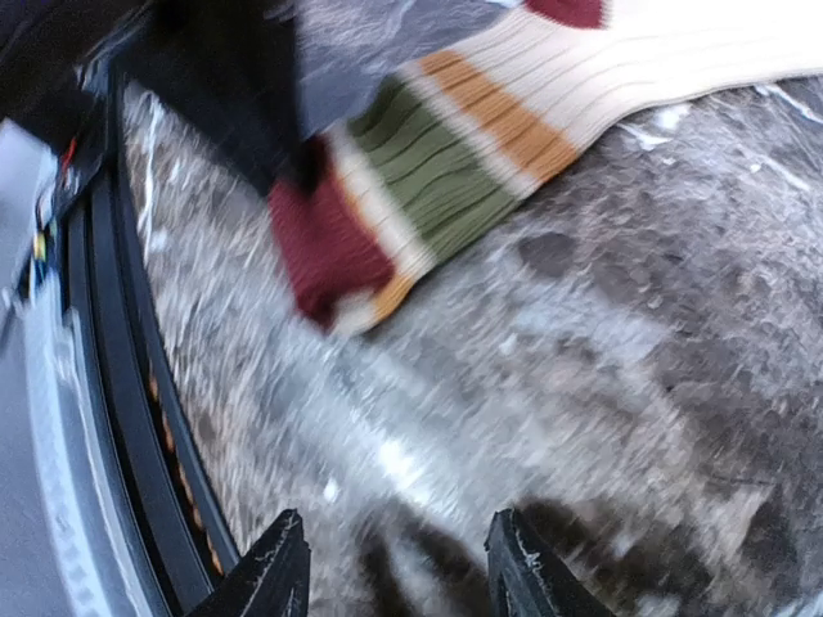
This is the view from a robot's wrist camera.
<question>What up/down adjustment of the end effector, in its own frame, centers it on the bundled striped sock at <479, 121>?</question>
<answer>up: 85 millimetres</answer>
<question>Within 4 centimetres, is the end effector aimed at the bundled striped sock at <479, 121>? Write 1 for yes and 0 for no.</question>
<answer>0</answer>
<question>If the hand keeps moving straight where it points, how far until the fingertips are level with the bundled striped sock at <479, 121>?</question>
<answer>78 millimetres</answer>
